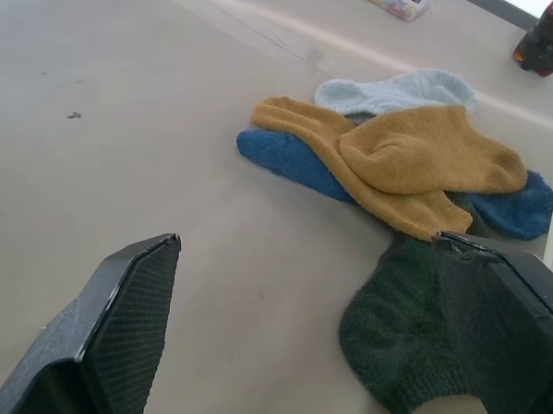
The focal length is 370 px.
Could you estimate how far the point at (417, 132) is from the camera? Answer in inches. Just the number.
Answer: 11.5
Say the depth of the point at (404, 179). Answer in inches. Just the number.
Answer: 10.2
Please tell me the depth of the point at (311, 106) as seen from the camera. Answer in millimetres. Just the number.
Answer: 293
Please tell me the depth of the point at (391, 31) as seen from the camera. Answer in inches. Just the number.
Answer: 18.2
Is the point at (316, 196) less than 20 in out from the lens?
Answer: yes
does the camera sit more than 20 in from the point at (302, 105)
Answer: no
